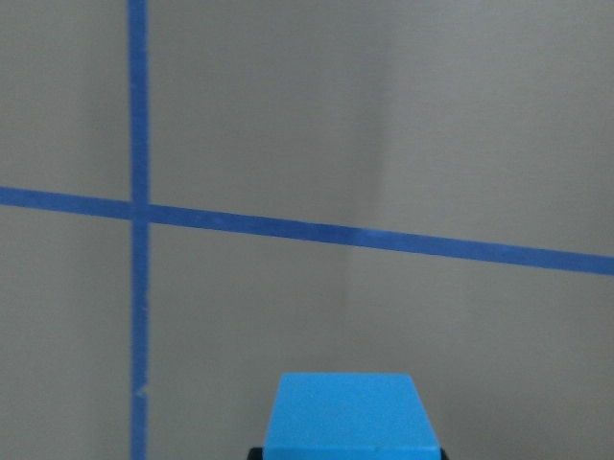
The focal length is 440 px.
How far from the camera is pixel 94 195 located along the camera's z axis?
0.797 ft

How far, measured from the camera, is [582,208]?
0.766 feet

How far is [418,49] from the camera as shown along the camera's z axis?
22.4cm

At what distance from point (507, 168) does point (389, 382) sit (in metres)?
0.13

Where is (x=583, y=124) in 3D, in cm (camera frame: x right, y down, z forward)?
(14.2, -5.4, 22.6)

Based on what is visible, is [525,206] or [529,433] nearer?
[525,206]

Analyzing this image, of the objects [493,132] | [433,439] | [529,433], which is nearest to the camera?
[433,439]

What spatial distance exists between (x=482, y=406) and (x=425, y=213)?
4.64 inches

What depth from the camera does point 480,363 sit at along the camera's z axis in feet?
0.82

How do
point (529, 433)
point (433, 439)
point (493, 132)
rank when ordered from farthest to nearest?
1. point (529, 433)
2. point (493, 132)
3. point (433, 439)

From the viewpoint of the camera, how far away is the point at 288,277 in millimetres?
245

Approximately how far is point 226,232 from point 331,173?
0.214 ft

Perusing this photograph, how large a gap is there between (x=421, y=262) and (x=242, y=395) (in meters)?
0.13

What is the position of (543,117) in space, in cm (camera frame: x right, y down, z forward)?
(12.1, -5.7, 22.7)

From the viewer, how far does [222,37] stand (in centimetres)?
22.6

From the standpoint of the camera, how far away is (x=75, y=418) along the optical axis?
0.27 meters

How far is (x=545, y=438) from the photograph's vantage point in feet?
0.84

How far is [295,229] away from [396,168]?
0.06 meters

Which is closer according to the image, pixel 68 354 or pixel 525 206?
pixel 525 206

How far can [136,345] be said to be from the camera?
0.840ft

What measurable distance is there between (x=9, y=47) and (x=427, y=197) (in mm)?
235

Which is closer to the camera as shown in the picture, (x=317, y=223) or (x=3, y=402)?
(x=317, y=223)

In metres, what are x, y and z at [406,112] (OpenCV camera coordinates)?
(0.051, -0.060, 0.228)
